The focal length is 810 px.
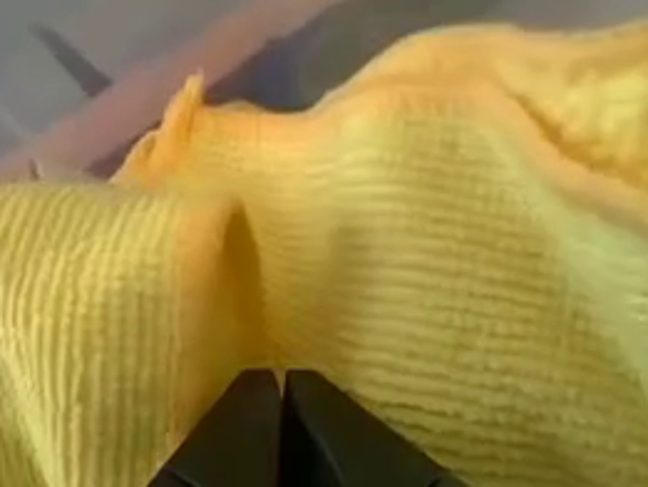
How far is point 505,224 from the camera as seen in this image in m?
0.119

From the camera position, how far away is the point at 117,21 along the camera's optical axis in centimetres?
23.9

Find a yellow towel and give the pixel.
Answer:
(604, 289)

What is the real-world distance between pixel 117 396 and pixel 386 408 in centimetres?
3.7

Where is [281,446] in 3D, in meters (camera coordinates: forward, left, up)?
(0.089, 0.005, -0.022)

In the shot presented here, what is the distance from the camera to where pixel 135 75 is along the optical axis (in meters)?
0.232

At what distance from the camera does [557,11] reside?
0.249 meters

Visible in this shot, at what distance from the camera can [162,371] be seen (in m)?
0.098

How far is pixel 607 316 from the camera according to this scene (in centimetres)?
11.5

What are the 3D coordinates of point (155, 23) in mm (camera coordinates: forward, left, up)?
(238, 51, 66)

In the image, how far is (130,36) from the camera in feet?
0.778

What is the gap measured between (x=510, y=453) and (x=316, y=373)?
0.028 meters

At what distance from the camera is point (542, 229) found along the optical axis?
118 mm
